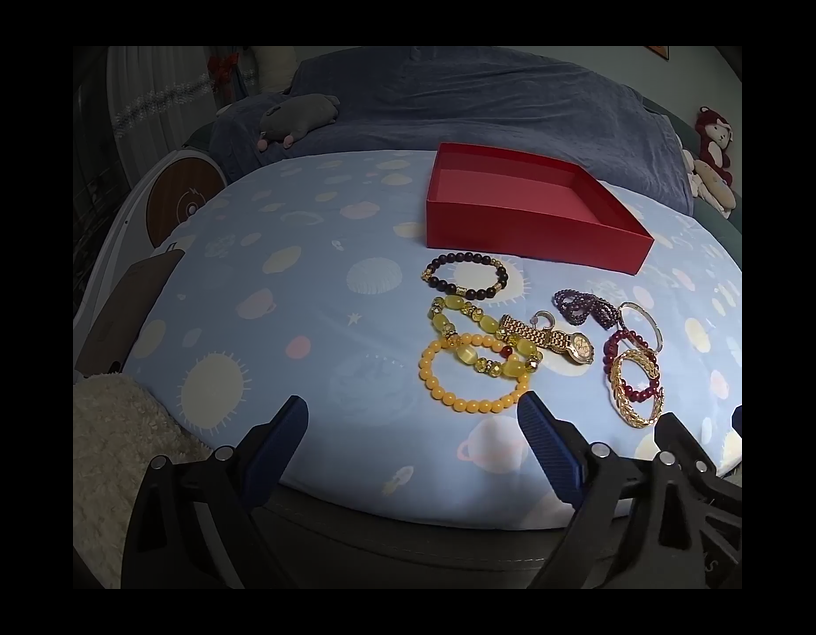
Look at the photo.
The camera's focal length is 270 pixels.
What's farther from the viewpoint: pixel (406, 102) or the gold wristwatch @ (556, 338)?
Pixel (406, 102)

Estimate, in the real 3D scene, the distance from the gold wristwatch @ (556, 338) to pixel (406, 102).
1.35 m

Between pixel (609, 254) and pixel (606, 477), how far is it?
0.24 m

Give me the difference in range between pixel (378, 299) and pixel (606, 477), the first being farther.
0.16 m

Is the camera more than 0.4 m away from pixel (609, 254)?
No

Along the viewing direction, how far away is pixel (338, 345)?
0.18 m

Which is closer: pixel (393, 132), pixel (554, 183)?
Pixel (554, 183)

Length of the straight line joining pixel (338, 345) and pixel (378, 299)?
0.05 m

